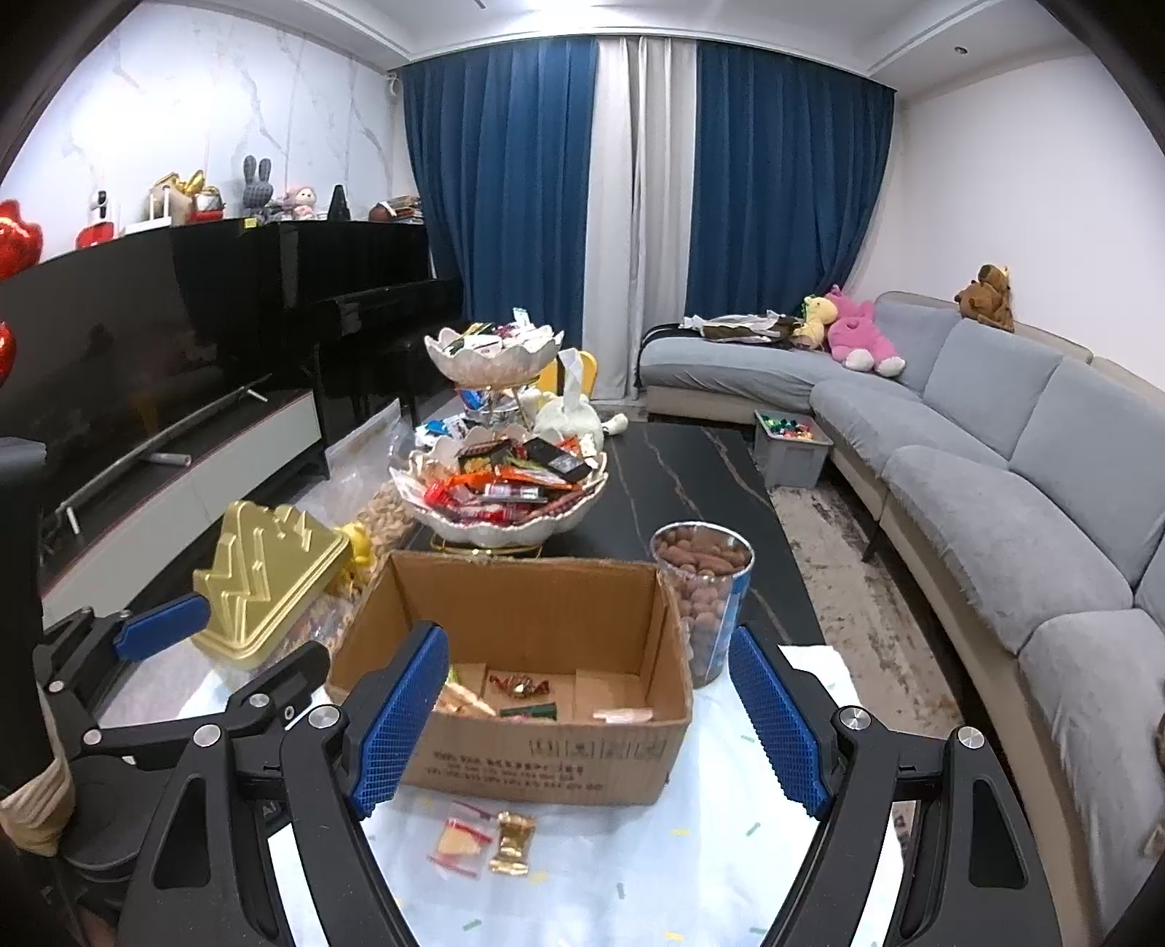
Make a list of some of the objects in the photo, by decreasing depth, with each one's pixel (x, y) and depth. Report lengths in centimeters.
blue curtain: [499, 136]; 192.5 cm
pink plush toy: [855, 340]; 184.2 cm
gray storage bin: [780, 461]; 158.6 cm
pink plush toy: [299, 202]; 138.7 cm
red wrapped candy: [437, 494]; 52.7 cm
clear jar of nuts: [707, 567]; 42.2 cm
brown cardboard box: [605, 635]; 39.1 cm
gold plastic container: [269, 566]; 35.0 cm
gold wrapped candy: [517, 831]; 27.9 cm
clear snack packet: [466, 839]; 26.6 cm

